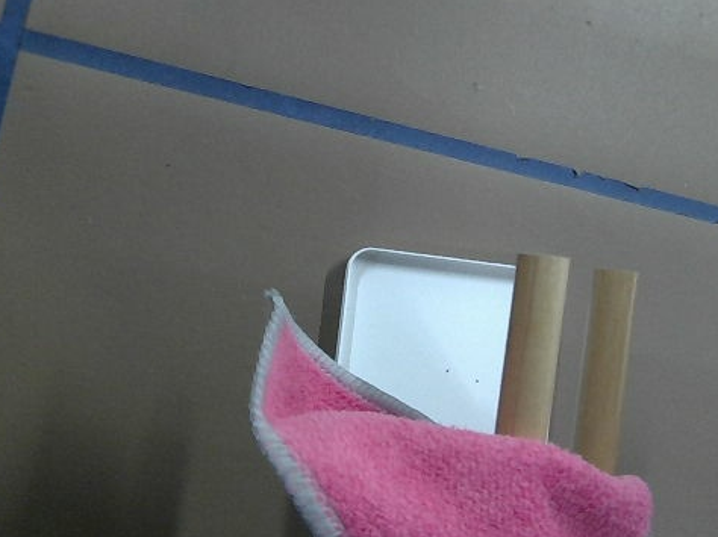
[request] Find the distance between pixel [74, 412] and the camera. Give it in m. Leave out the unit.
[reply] 0.305
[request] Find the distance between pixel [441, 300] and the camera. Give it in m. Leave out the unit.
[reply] 0.336
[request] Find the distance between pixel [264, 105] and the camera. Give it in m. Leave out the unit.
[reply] 0.323
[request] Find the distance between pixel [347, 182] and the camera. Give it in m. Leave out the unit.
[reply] 0.329
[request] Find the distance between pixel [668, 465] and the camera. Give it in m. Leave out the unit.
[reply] 0.360
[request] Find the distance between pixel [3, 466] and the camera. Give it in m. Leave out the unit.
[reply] 0.299
